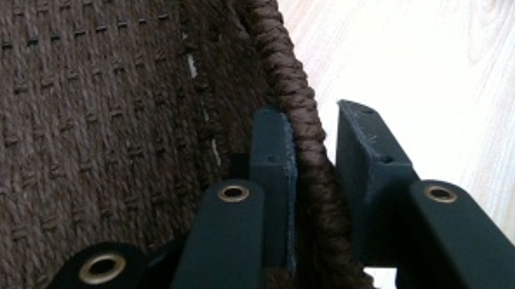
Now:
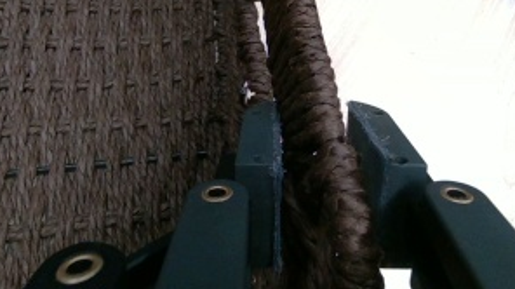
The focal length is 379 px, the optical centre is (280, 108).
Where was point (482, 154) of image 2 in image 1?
[450, 39]
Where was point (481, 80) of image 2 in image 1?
out of view
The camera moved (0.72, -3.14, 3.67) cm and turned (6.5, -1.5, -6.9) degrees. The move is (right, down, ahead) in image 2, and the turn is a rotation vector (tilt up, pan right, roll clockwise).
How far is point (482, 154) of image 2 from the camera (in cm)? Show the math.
In image 1: (450, 39)
Lens distortion: small
With the camera's turn undone = (450, 39) rotated by (-6.5, 1.5, 6.9) degrees = (465, 103)
Shift in y = 103 - 154 = -51 px
Pixels from centre = 103 - 108 = -5 px
Depth = (focal length * move down - pixels from centre * move ahead) / shift = (379 * (-3.14) - (-5) * 3.67) / (-51) = (-1190.06 - (-18.35)) / (-51) = -1171.71 / (-51) = 23.0 cm
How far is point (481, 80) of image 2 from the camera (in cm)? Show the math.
In image 1: out of view, so can't triangulate
Depth ~ 25.9 cm
